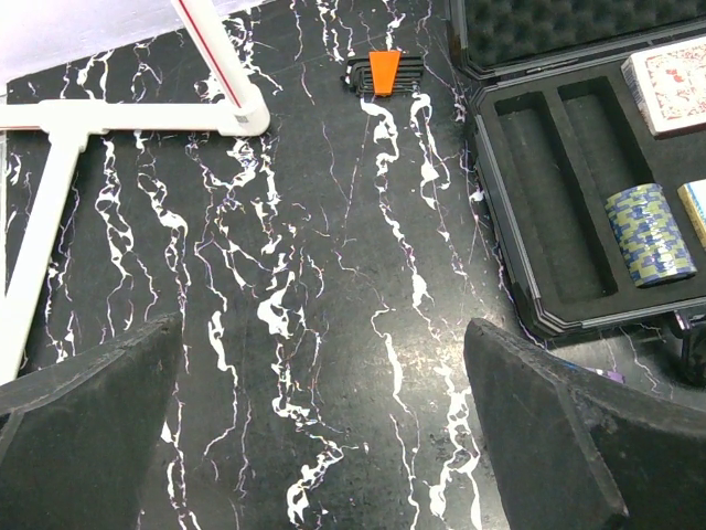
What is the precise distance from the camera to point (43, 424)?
76 millimetres

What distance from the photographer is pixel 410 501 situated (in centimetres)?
35.6

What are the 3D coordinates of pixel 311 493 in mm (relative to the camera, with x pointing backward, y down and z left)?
(-363, 176, 32)

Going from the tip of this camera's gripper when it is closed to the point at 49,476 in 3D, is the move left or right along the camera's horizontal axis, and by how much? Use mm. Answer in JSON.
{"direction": "left", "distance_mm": 41}

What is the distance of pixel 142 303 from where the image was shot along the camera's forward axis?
1.396 ft

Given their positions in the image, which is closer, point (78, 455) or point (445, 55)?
point (78, 455)

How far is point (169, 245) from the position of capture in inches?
17.35

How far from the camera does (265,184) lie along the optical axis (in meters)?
0.45

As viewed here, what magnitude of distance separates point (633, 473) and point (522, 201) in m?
0.32

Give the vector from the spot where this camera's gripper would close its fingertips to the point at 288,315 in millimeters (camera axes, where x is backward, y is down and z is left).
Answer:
(-260, 24, 46)

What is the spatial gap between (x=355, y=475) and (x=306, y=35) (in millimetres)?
428

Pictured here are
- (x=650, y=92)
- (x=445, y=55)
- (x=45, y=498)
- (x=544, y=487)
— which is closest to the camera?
(x=45, y=498)

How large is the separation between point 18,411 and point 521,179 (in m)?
0.39

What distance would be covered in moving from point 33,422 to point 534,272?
32.9 centimetres

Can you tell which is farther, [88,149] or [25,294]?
[88,149]

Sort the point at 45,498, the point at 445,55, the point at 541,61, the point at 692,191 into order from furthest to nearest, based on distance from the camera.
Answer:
the point at 445,55 > the point at 541,61 > the point at 692,191 > the point at 45,498

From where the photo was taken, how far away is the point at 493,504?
35.0 cm

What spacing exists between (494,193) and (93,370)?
13.41 inches

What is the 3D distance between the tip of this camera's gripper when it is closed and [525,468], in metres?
0.07

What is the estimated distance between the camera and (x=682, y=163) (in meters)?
0.36

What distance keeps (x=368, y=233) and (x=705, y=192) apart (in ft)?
0.81

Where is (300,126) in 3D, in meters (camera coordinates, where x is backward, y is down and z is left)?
(-0.467, -0.136, 0.052)

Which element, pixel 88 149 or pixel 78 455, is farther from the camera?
pixel 88 149

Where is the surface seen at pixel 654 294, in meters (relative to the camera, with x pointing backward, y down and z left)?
(-0.334, 0.020, -0.206)

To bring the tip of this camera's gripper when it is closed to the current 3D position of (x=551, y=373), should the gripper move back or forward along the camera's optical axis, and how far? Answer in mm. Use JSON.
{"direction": "back", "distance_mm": 50}

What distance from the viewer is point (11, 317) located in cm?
41.2

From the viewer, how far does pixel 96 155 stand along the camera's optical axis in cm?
48.1
